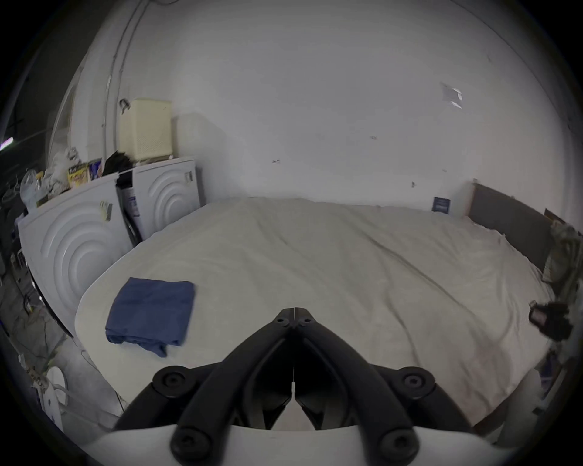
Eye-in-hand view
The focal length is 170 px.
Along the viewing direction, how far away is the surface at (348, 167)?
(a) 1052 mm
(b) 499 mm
(a) 1052 mm
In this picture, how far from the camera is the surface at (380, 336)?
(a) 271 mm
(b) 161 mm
(a) 271 mm
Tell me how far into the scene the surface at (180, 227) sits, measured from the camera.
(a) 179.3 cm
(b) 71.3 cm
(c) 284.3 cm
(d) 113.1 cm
(b) 71.3 cm
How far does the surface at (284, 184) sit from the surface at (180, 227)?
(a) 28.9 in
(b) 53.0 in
(a) 28.9 in
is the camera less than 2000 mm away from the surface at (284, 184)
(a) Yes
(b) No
(a) Yes
